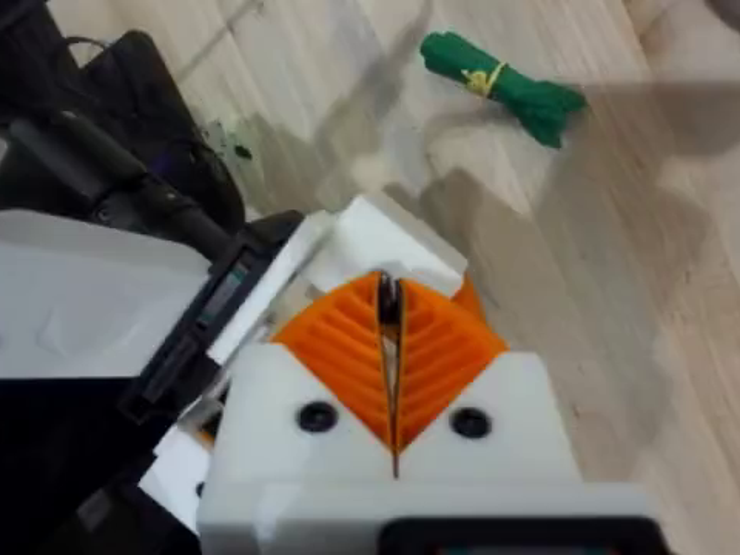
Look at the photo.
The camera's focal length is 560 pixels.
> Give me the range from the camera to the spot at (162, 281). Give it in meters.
Close to 0.212 meters.
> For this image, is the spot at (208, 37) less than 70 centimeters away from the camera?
Yes.
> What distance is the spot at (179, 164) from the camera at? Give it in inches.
The depth is 15.5 inches.
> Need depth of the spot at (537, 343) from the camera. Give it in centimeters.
I'd estimate 38.3 centimeters.
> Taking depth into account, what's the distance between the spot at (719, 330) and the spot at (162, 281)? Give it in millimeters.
I get 323 millimeters.
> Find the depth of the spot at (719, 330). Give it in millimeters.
Approximately 344 millimeters.
